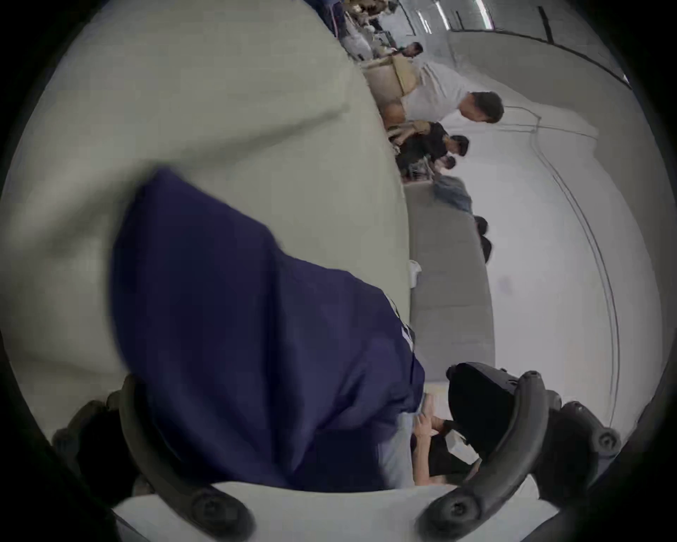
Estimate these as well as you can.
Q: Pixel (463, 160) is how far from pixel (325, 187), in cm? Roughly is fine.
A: 397 cm
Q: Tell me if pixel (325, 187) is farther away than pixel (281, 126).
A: yes
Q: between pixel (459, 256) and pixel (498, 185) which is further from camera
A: pixel (498, 185)
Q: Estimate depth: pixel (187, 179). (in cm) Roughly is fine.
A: 8 cm
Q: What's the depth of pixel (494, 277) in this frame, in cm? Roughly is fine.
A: 184 cm
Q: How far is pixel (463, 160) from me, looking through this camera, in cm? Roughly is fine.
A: 284 cm
